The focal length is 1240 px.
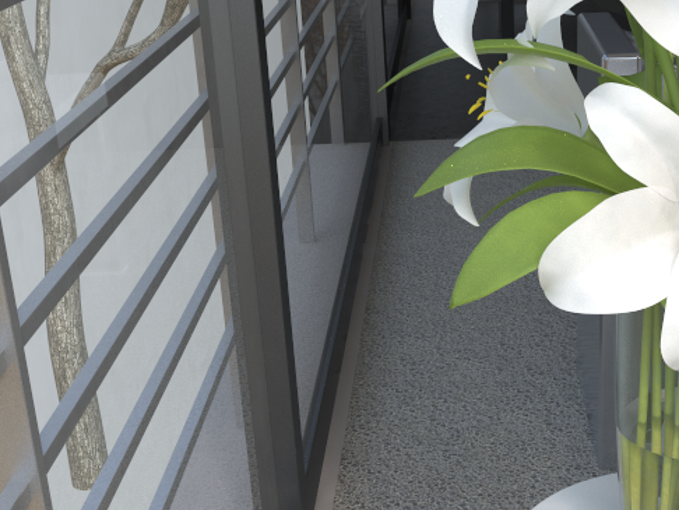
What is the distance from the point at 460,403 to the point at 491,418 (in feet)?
0.29

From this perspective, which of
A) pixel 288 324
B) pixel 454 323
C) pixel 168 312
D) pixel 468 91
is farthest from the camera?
pixel 468 91

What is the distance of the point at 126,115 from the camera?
150 centimetres

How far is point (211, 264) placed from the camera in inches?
97.9

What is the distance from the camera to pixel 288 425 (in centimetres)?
171

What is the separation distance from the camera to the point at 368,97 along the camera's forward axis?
4928 mm

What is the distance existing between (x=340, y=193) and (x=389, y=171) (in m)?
0.28

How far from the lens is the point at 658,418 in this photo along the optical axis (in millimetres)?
919

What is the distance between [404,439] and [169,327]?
0.90 meters

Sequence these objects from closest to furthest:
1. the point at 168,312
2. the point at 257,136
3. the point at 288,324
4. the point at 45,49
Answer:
the point at 168,312
the point at 257,136
the point at 288,324
the point at 45,49

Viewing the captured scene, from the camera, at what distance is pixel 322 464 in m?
2.18

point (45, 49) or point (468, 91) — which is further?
point (45, 49)

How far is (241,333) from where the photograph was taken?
2.29m

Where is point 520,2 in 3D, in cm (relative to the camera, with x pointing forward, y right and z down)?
(411, 60, -84)

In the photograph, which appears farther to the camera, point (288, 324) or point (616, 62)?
point (616, 62)

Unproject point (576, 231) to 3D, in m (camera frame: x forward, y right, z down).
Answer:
(0.73, 0.14, -0.01)

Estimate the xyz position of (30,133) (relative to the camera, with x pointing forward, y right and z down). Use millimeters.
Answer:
(8292, -2017, -791)

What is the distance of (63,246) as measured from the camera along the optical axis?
8.24 metres

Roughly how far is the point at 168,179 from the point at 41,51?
7.01 metres

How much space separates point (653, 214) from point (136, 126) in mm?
890

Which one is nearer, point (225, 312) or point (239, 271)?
point (239, 271)

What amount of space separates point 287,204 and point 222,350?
44 cm

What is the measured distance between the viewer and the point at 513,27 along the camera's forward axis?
414cm
